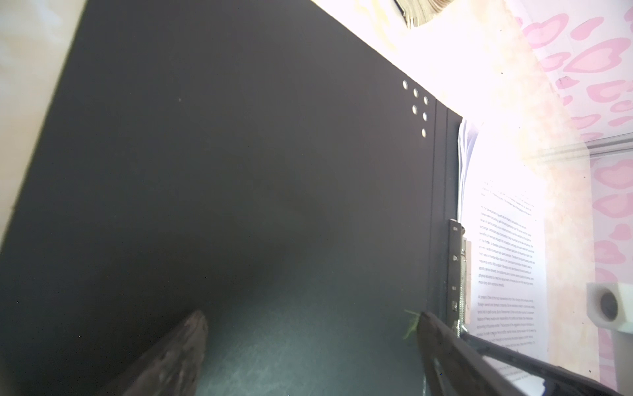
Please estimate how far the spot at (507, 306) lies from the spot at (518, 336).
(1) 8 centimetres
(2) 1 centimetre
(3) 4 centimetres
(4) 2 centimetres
3

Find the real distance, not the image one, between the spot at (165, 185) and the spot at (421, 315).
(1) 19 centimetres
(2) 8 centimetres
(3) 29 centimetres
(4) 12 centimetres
4

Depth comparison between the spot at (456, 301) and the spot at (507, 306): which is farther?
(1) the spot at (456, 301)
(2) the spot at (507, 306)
2

